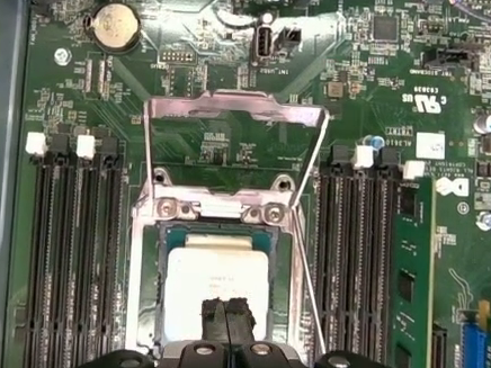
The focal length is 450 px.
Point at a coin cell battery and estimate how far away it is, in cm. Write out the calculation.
Position in the image: (115, 26)
Endpoints: (99, 7), (132, 48)
Size in pixels = sqrt((132 - 99)**2 + (48 - 7)**2) = 53 px
True size ~ 2.3 cm
Depth = focal length * true size / size in pixels = 450 * 2.3 / 53 = 19.5 cm
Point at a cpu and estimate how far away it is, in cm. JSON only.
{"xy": [216, 267], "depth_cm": 18.8}
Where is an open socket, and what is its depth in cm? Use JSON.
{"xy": [145, 290], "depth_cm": 19.3}
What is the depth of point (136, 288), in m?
0.19
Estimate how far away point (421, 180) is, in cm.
17.6
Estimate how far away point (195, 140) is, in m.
0.20
